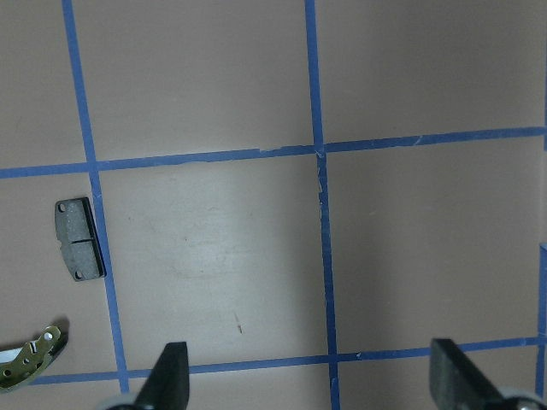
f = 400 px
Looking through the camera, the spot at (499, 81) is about 41.1 centimetres away.
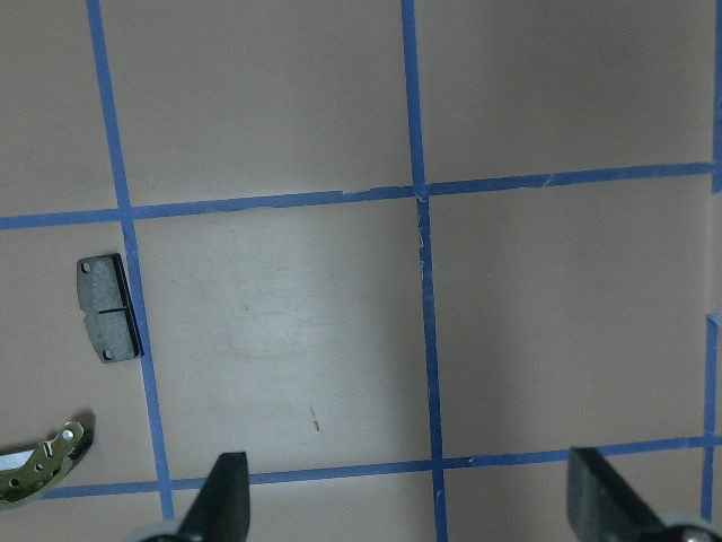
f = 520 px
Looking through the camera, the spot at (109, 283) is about 42.6 centimetres away.
